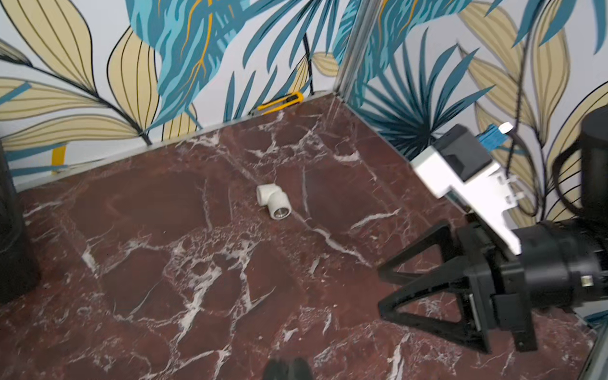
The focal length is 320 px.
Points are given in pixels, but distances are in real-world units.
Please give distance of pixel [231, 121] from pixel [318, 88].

Approximately 279 millimeters

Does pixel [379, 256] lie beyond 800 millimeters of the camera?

No

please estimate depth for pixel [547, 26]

Approximately 556 millimeters

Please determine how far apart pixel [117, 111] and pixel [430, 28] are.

Approximately 645 millimeters

